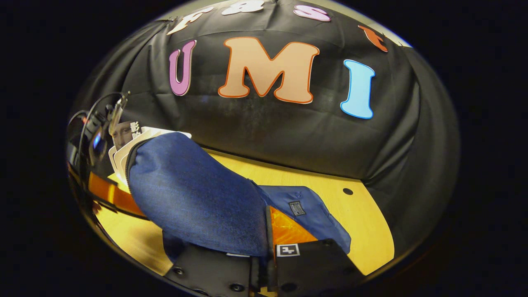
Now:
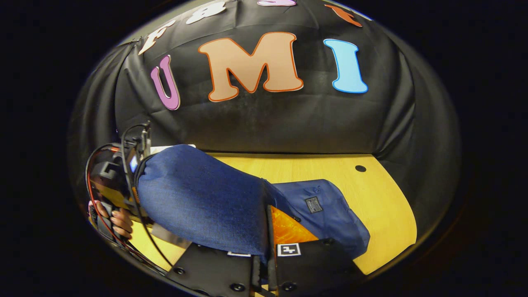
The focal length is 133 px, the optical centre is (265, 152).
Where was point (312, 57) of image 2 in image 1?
[328, 74]
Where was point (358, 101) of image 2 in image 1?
[360, 126]
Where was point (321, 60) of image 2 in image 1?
[336, 78]
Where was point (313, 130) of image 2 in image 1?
[310, 145]
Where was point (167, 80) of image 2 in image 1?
[183, 65]
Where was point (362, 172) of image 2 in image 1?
[348, 195]
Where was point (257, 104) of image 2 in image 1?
[262, 109]
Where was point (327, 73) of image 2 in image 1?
[338, 93]
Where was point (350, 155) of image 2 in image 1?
[340, 177]
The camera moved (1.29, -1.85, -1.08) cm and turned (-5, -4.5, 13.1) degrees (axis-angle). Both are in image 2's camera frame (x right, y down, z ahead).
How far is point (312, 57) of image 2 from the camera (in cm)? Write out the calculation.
In image 1: (328, 74)
Lens distortion: too large to triangulate
Depth ≈ 34.4 cm
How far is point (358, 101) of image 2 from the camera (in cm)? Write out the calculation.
In image 1: (360, 126)
Lens distortion: too large to triangulate
Depth ≈ 42.0 cm
